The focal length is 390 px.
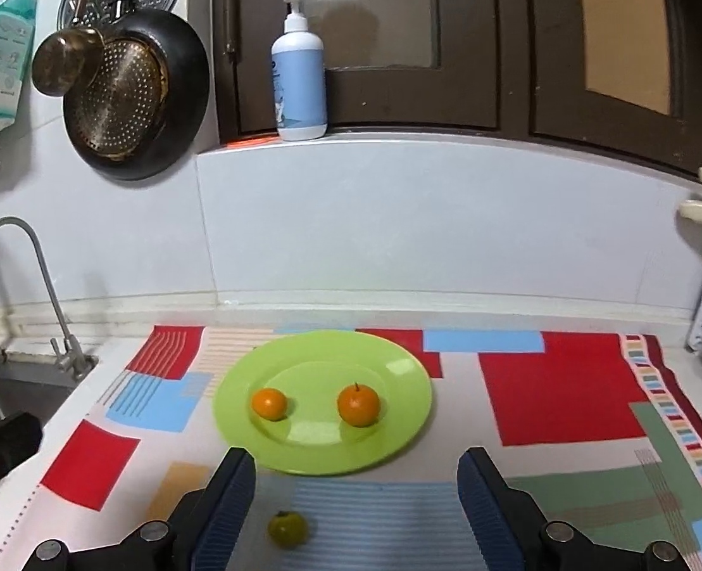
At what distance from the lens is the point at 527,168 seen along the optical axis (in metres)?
0.405

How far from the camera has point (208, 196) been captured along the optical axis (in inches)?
17.87

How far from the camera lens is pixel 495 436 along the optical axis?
0.329 m

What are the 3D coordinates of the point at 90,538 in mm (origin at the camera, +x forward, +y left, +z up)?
(220, 224, -200)

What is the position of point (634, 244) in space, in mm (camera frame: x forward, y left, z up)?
(419, -374, 70)

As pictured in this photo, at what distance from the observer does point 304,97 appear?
0.407 m

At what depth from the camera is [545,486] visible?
0.883ft

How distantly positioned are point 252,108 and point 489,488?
508 mm

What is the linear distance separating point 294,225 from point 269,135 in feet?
0.421

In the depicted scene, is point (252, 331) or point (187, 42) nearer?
point (187, 42)

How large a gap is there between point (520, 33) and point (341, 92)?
9.73 inches

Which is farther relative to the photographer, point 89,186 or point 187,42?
point 89,186

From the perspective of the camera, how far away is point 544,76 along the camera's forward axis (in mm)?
411

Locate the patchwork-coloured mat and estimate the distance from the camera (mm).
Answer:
(552, 394), 375 mm

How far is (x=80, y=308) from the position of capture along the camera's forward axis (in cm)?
53.4

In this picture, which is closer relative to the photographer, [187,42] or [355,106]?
[187,42]

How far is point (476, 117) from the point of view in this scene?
450 mm

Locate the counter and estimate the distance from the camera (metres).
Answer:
[478, 315], 0.470 metres

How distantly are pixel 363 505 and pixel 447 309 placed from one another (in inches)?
10.71

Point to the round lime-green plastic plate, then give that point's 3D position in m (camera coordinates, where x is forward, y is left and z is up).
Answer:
[401,420], at (0.339, -0.047, -0.122)
